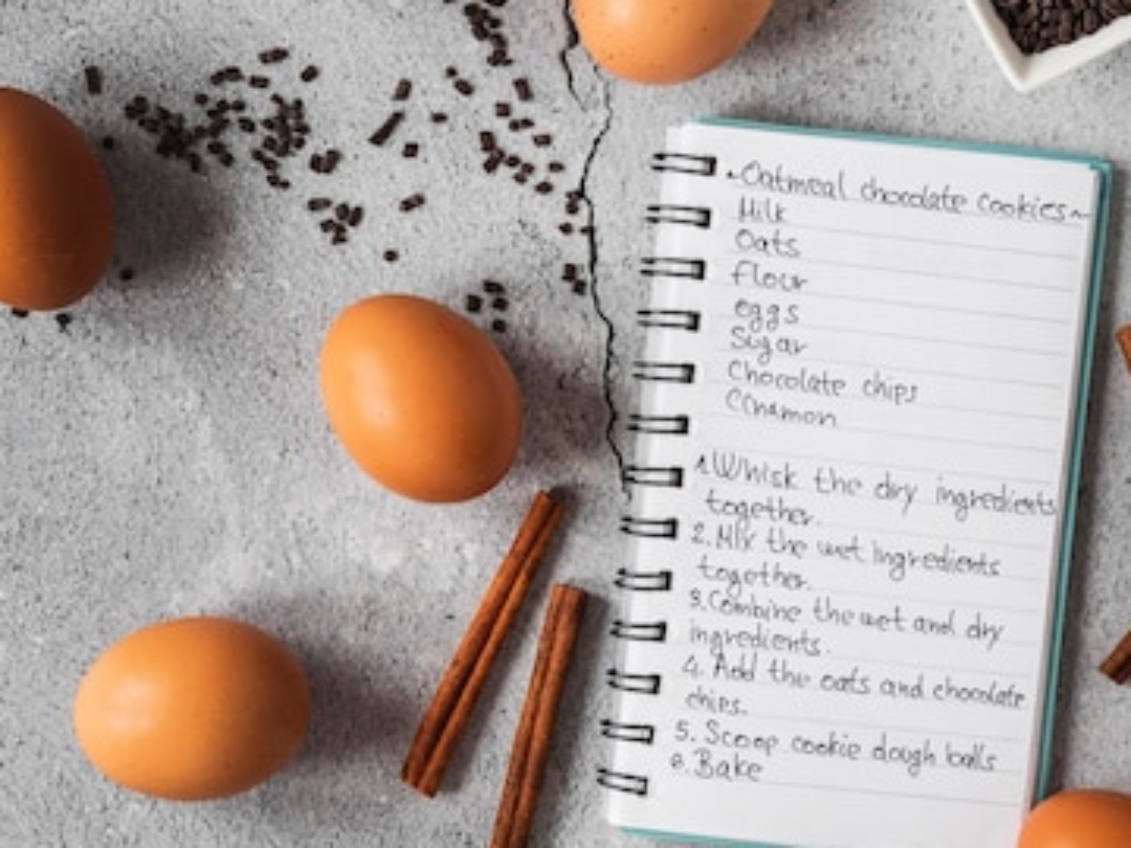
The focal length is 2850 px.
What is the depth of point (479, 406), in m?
0.663
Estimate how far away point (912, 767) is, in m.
0.709
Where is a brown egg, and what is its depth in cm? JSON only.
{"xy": [193, 708], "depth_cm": 66.6}
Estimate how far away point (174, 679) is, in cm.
66.8
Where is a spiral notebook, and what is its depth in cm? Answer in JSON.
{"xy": [852, 491], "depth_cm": 70.9}
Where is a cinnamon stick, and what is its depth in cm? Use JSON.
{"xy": [532, 742], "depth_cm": 70.3}
